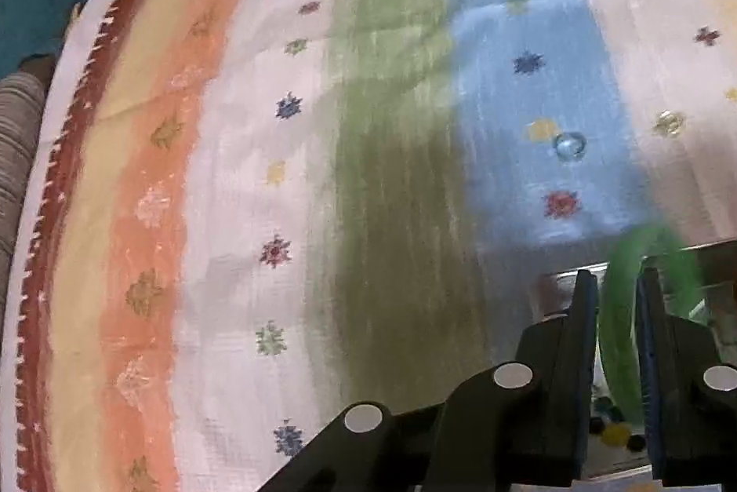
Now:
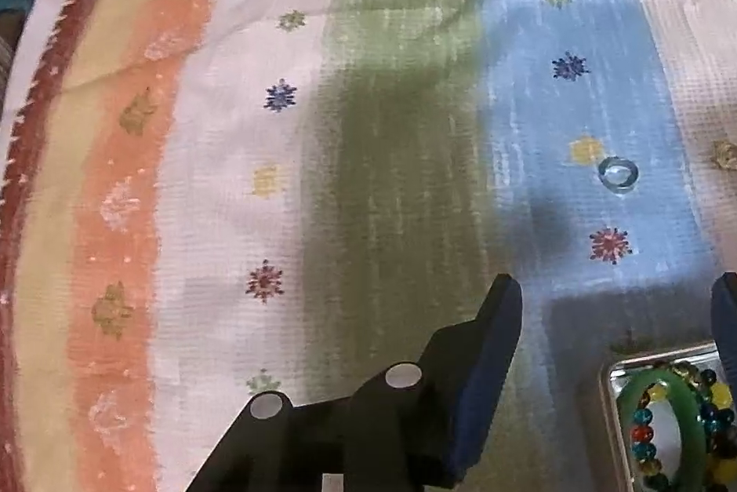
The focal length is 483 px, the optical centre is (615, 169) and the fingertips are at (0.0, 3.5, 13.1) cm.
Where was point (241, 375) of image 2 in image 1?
[252, 328]
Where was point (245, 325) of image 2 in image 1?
[257, 288]
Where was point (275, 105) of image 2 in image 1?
[284, 114]
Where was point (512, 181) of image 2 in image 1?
[478, 159]
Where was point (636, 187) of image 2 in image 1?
[585, 155]
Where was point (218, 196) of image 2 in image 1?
[236, 189]
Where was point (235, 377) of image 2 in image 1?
[247, 331]
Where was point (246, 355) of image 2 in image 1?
[257, 311]
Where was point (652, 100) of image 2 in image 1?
[600, 84]
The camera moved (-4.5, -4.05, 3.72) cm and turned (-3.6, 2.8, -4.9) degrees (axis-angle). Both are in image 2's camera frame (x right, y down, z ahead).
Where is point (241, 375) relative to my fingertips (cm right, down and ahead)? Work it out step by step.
Match in image 1: (252, 328)
Lens distortion: too large to triangulate
Estimated depth ≈ 17.0 cm
Right of the camera ≈ -18.7 cm
Down from the camera ≈ 10.3 cm
From the fingertips = (right, down, depth) − fingertips = (-18.7, 10.3, 17.0) − (0.0, 3.5, 13.1) = (-18.7, 6.8, 3.9) cm
Between the fingers? no
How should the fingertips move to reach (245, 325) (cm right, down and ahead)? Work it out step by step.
Match in image 1: (257, 288)
Lens distortion: too large to triangulate
Estimated depth ≈ 18.2 cm
Right of the camera ≈ -18.8 cm
Down from the camera ≈ 7.9 cm
From the fingertips = (right, down, depth) − fingertips = (-18.8, 7.9, 18.2) − (0.0, 3.5, 13.1) = (-18.8, 4.4, 5.1) cm
Between the fingers? no
